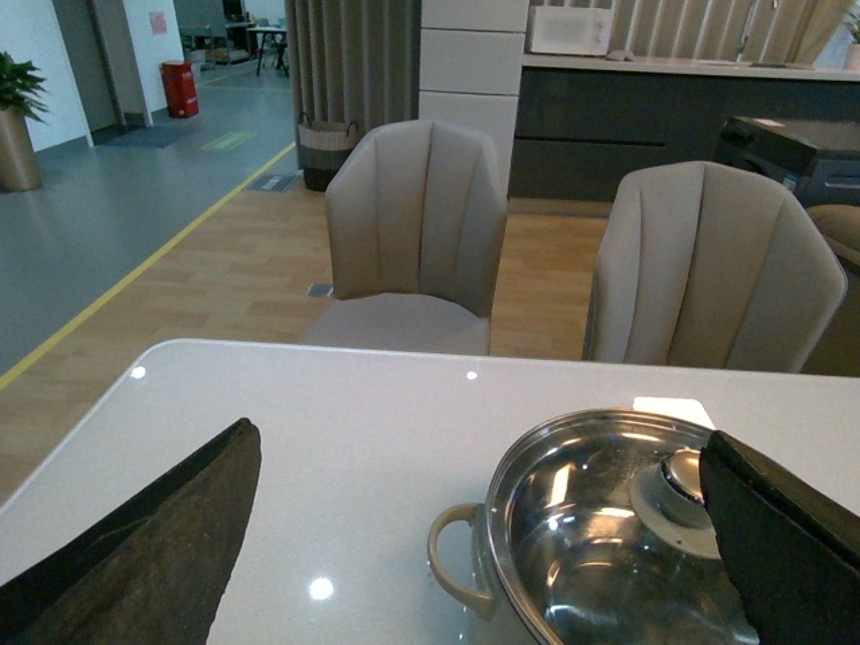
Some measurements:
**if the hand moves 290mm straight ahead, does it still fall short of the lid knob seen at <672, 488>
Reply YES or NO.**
NO.

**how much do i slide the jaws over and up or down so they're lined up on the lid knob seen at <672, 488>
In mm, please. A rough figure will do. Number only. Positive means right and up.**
(127, -155)

